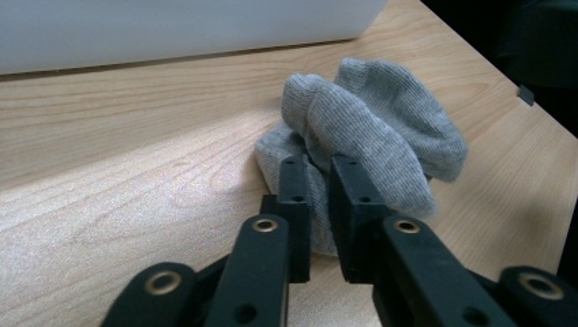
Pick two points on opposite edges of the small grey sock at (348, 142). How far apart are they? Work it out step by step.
Actual size ≈ 7.3 cm
Opposite edges: (284, 85), (431, 216)
Size in pixels = sqrt((431 - 284)^2 + (216 - 85)^2) = 197 px
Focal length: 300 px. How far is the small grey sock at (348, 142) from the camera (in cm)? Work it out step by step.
Depth = focal length * actual size / size in pixels = 300 * 7.3 / 197 = 11.1 cm
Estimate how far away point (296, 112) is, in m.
0.119
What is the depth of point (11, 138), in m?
0.098
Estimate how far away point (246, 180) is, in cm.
12.5
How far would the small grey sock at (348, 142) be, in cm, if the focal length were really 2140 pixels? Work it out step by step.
Depth = focal length * actual size / size in pixels = 2140 * 7.3 / 197 = 79.3 cm
